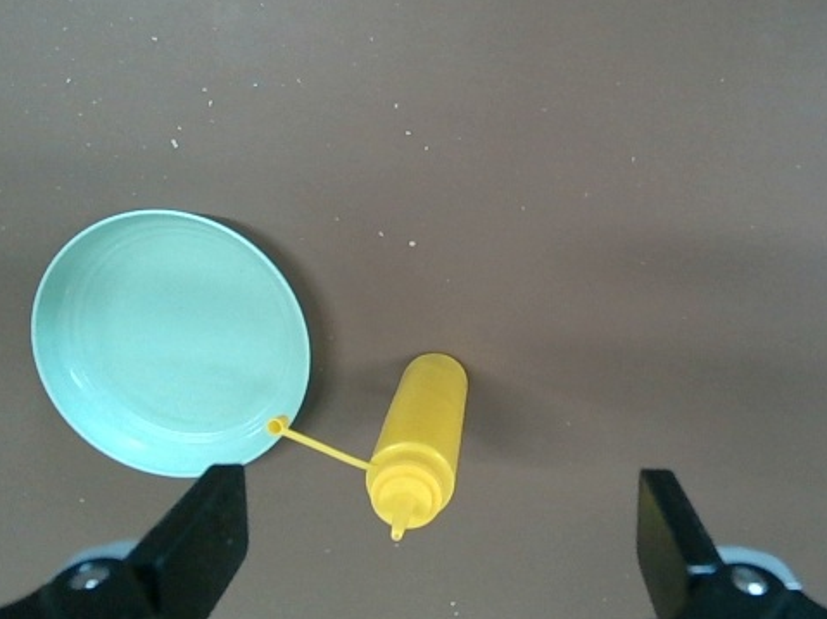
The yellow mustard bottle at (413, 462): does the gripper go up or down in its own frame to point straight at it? down
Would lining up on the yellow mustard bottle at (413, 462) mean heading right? No.
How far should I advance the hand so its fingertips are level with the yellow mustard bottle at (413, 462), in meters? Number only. 0.179
